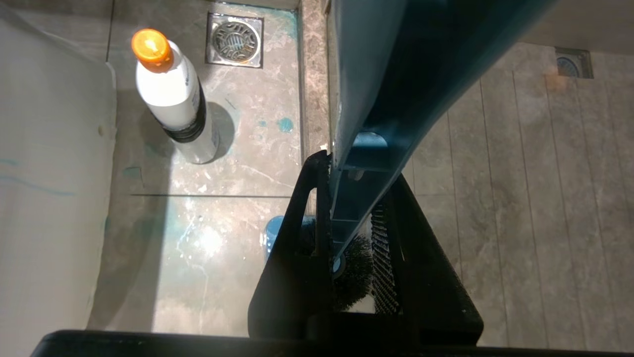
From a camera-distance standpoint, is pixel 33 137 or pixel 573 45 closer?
pixel 33 137

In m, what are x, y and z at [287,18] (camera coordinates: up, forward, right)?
(0.310, 0.613, -0.062)

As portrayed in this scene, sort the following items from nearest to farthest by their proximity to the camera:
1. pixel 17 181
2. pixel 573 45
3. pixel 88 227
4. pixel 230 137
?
pixel 17 181, pixel 88 227, pixel 230 137, pixel 573 45

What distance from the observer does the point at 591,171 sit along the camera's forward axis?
2.239ft

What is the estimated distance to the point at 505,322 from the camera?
1.897 ft

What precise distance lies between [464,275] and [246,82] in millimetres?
520

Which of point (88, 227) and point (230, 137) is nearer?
point (88, 227)

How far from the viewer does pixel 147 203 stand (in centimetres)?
50.1

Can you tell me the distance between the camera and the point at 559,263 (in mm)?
626

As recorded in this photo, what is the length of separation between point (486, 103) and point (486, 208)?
219 mm

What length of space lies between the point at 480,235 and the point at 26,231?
66.1 cm

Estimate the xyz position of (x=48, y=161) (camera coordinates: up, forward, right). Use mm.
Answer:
(22, 360, -304)

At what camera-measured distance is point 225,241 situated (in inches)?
20.35

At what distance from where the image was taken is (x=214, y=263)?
0.51 meters

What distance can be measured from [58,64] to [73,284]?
273 millimetres

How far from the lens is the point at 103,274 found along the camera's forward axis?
473mm

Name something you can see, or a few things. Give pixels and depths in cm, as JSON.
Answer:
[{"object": "sheened grey stone floor tiles", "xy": [237, 163], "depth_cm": 54.3}]

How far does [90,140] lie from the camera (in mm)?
442
